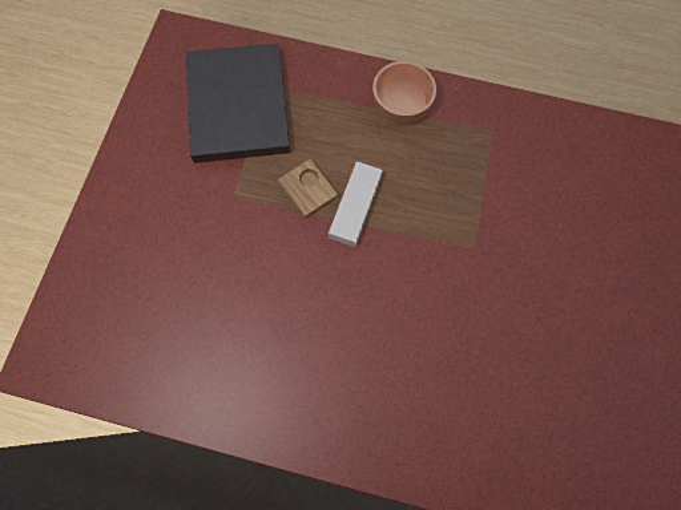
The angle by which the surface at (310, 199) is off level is 0°.
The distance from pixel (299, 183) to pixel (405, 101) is 24 centimeters.
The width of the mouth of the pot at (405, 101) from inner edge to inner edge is 10 centimeters.
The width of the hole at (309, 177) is 3 centimeters.
